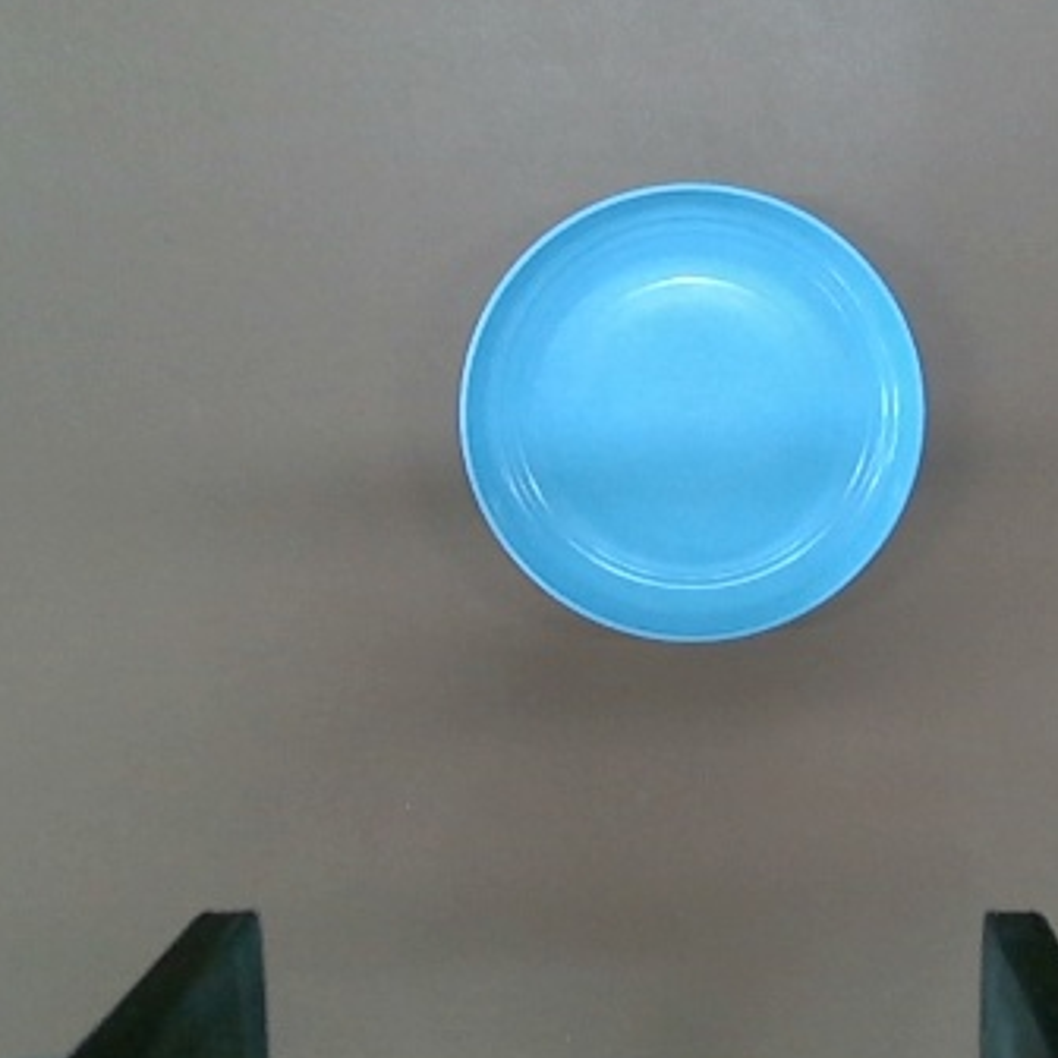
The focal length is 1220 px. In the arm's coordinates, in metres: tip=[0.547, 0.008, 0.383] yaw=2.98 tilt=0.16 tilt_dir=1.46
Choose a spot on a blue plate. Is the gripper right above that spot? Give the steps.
Blue plate: pixel (688, 376)
Where the gripper would land: (671, 408)
Gap right in the image ≈ 0.007 m
Gap up in the image ≈ 0.013 m
Image right, in the arm's axes = (cos(yaw), sin(yaw)) = (cos(2.98), sin(2.98)) = (-0.987, 0.161)
Image up, in the arm's axes = (-sin(yaw), cos(yaw)) = (-0.161, -0.987)
Move = gap right · image right + gap up · image up = 0.007 · (-0.987, 0.161) + 0.013 · (-0.161, -0.987) = (-0.009, -0.012) m
Goal = tip + move = (0.547, 0.008) + (-0.009, -0.012) = (0.538, -0.004) m
Length of the move = √((-0.009)² + (-0.012)²) = 0.015 m
Lined up (within 0.02 m)? 0.015 < 0.02, so yes
